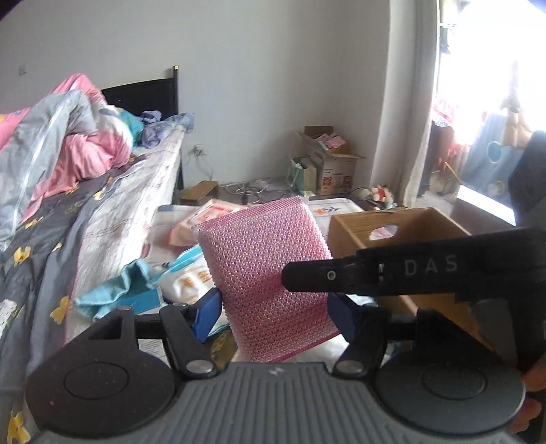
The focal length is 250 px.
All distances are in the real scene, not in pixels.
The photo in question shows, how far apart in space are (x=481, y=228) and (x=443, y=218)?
0.92m

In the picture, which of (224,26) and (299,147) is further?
(299,147)

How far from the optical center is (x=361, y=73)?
1.51 metres

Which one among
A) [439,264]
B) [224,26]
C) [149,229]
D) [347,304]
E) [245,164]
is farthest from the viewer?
[245,164]

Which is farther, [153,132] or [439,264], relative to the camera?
[153,132]

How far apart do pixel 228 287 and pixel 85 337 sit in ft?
0.28

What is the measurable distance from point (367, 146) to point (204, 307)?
181.4cm

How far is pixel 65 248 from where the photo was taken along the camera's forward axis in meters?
0.42

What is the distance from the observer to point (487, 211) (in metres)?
1.00

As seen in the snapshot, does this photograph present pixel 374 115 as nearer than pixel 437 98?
Yes

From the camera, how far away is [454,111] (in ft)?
6.49

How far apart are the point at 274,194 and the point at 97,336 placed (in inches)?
71.28

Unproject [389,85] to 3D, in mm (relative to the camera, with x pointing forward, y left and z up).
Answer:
(1343, -743, 969)

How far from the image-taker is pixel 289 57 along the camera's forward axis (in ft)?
5.22

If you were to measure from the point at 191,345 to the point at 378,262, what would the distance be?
2.77 inches

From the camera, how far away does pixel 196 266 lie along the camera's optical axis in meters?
0.33

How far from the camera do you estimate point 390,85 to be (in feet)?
4.42

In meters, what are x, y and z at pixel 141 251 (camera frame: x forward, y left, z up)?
(0.472, 0.279, -0.037)

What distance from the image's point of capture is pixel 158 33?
1237 millimetres

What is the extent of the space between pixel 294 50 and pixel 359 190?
1.18 meters

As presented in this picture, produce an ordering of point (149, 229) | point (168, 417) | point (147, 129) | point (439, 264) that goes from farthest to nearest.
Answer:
point (147, 129)
point (149, 229)
point (439, 264)
point (168, 417)

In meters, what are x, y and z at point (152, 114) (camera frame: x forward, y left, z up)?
(1.405, 0.819, 0.779)

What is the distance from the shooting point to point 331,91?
1.82 metres
